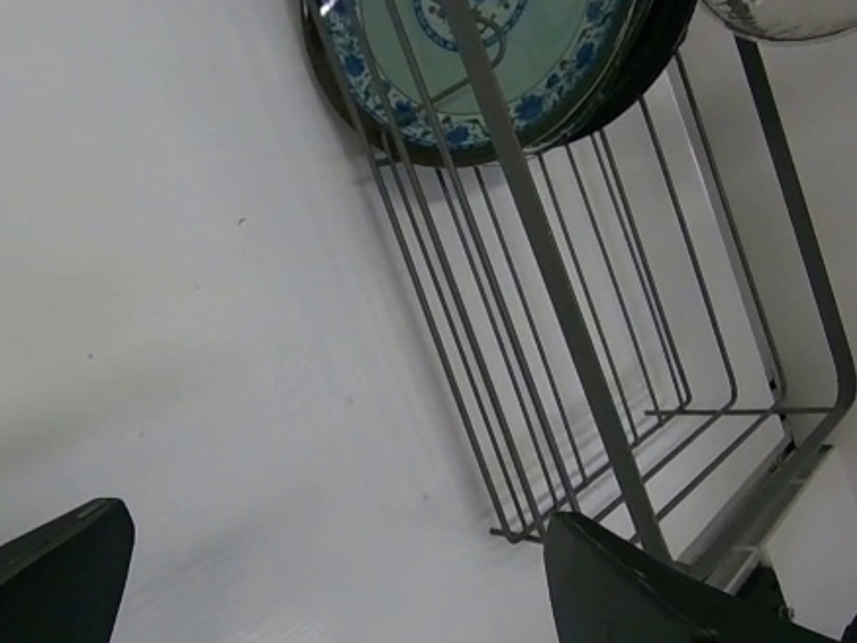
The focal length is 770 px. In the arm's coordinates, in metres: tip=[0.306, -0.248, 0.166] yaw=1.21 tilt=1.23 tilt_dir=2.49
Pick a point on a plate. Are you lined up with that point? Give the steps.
Plate: pixel (554, 16)
Spot straight below the gripper: (68, 563)
Gap right in the picture ≈ 0.139 m
Gap up in the picture ≈ 0.228 m
Picture right, in the arm's axes = (cos(yaw), sin(yaw)) = (cos(1.21), sin(1.21)) = (0.353, 0.936)
Picture up, in the arm's axes = (-sin(yaw), cos(yaw)) = (-0.936, 0.353)
Move = gap right × picture right + gap up × picture up = 0.139 × (0.353, 0.936) + 0.228 × (-0.936, 0.353) = (-0.164, 0.211) m
New position = tip + move = (0.306, -0.248) + (-0.164, 0.211) = (0.142, -0.037) m
Distance to move = √((-0.164)² + 0.211²) = 0.267 m
Lined up (within 0.02 m)? 0.267 ≥ 0.02, so no
